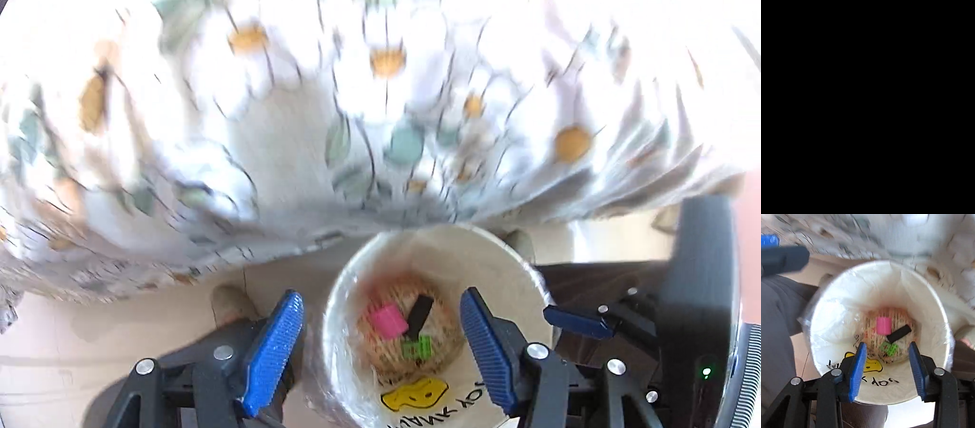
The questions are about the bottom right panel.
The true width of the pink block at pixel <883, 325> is 0.049 meters.
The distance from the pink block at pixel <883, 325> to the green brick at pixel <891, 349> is 0.093 meters.
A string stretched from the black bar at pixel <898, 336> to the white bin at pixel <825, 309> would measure 0.280 meters.
